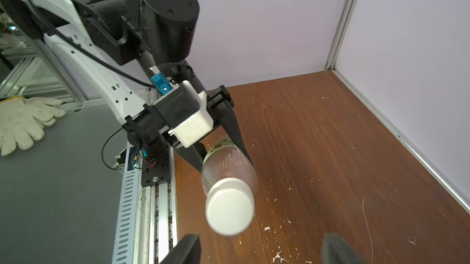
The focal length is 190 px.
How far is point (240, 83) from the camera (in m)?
0.823
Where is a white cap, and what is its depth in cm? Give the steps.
Location: (229, 205)
Opposite edges: (205, 206), (254, 206)
Size in the image = 254 − 205 = 49 px
Physical size ≈ 3.9 cm
Depth = focal length × physical size ÷ size in the image = 190 × 3.9 ÷ 49 = 15.1 cm
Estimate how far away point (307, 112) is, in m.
0.723
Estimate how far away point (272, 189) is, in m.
0.518
